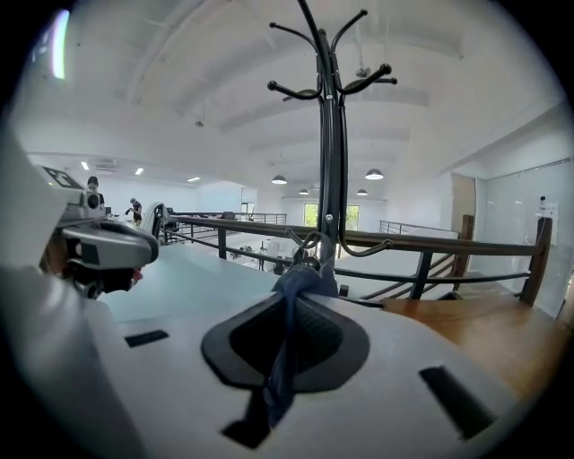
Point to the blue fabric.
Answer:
(300, 280)

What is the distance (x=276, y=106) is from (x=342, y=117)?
3674 mm

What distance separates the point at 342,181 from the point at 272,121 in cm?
417.9

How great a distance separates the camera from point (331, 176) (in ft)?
0.793

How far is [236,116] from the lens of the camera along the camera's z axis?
9.758ft

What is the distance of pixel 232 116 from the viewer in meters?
2.929

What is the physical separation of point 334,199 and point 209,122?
4574mm

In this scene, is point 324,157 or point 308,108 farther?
point 308,108

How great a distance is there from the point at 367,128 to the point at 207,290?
179.11 inches

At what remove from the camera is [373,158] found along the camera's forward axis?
158.63 inches

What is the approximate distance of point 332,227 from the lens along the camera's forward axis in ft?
0.804

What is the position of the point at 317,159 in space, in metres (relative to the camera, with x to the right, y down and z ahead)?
(1.139, -2.631, 4.862)

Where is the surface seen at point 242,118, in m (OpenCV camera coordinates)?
(-1.248, -3.006, 3.069)

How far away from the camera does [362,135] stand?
3.189 metres

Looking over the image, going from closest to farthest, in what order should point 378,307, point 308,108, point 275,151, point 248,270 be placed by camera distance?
point 378,307 → point 248,270 → point 308,108 → point 275,151

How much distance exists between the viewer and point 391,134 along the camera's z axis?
2796 millimetres

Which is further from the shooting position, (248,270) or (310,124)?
(310,124)

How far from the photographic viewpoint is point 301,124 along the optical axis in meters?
3.254
